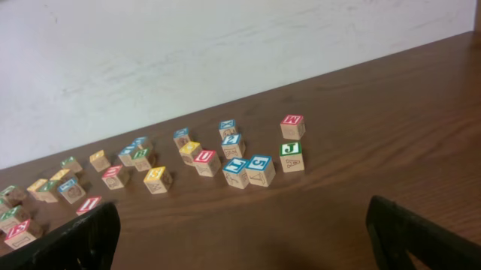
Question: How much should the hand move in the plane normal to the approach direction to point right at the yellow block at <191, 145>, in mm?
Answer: Left: 85 millimetres, then down: 126 millimetres.

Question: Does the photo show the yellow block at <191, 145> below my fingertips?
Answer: No.

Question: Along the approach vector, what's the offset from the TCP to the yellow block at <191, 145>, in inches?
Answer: 12.2 inches.

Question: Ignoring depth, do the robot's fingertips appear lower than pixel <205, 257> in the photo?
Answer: No.

